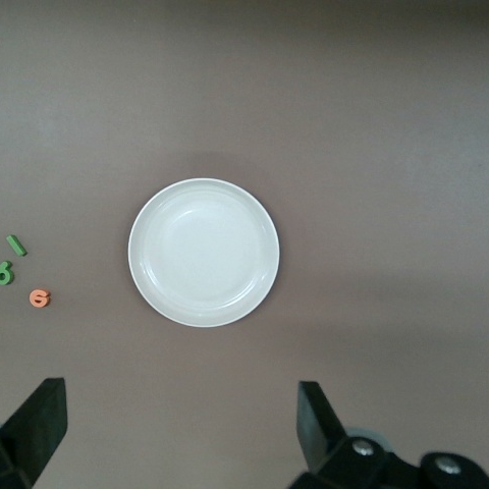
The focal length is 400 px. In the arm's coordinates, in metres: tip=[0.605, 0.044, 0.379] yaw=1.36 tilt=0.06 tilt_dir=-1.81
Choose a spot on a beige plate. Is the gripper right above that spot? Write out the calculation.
Beige plate: at (203, 253)
Spot straight below the gripper: (216, 258)
Offset right in the image: about -0.018 m
Offset up in the image: about 0.007 m
Image right, in the arm's axes = (cos(yaw), sin(yaw)) = (cos(1.36), sin(1.36)) = (0.209, 0.978)
Image up, in the arm's axes = (-sin(yaw), cos(yaw)) = (-0.978, 0.209)
Move = offset right * image right + offset up * image up = -0.018 * (0.209, 0.978) + 0.007 * (-0.978, 0.209) = (-0.011, -0.016) m
Goal = tip + move = (0.605, 0.044) + (-0.011, -0.016) = (0.594, 0.028) m
Distance to move = sqrt((-0.011)^2 + (-0.016)^2) = 0.019 m
Lined up (within 0.02 m)? 0.019 < 0.02, so yes
